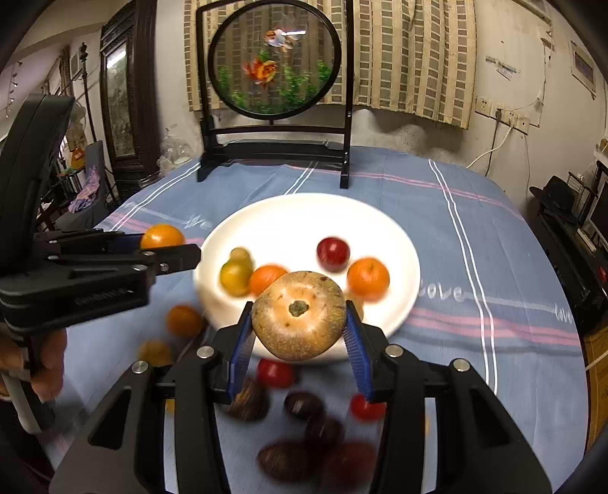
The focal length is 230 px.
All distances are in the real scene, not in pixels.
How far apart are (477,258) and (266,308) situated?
12.56 inches

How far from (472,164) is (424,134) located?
0.283m

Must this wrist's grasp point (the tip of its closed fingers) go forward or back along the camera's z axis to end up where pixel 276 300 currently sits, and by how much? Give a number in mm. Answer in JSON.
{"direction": "back", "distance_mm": 28}

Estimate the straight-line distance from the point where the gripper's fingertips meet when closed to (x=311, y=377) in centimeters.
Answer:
9.3

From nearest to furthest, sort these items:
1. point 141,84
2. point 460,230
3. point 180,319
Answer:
point 180,319, point 460,230, point 141,84

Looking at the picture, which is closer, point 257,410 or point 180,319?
point 257,410

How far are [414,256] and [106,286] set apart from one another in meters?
0.272

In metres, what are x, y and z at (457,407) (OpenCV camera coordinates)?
(0.044, 0.045, 0.043)

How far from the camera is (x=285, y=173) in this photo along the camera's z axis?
0.496 m

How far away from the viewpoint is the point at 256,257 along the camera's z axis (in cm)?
29.2

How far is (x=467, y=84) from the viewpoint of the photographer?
0.572m

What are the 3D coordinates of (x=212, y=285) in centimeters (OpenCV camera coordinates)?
(-9.7, 4.1, 24.4)

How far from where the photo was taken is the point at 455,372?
5.7 centimetres

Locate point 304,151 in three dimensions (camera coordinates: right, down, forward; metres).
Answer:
(0.008, -0.216, 0.494)

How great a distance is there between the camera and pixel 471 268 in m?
0.258

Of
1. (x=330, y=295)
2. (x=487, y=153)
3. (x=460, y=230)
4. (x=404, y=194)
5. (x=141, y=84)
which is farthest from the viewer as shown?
(x=141, y=84)

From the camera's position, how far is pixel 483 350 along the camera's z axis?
17.2 centimetres

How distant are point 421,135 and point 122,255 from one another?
1161 mm

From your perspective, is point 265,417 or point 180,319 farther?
point 180,319

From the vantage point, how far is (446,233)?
0.315m

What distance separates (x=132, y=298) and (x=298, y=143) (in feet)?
1.600

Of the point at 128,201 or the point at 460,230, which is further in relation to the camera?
the point at 128,201

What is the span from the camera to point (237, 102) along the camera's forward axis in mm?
445

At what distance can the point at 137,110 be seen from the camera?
1.012 metres

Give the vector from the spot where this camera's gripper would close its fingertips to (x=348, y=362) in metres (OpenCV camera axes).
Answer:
(0.042, 0.067, 0.062)

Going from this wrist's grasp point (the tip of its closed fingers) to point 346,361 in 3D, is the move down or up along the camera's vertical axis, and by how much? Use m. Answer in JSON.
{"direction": "down", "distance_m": 0.066}

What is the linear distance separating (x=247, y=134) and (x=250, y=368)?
125.0 cm
